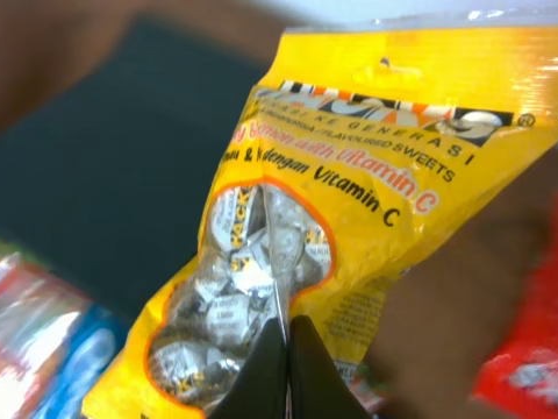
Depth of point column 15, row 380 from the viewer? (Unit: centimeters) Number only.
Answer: 29.7
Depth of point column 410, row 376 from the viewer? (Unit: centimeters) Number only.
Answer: 28.7
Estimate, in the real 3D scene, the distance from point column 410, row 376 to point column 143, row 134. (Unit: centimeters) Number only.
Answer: 29.7
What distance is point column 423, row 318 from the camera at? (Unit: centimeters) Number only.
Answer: 29.4
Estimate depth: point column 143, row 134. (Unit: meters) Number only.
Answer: 0.332
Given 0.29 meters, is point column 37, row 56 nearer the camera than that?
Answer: No
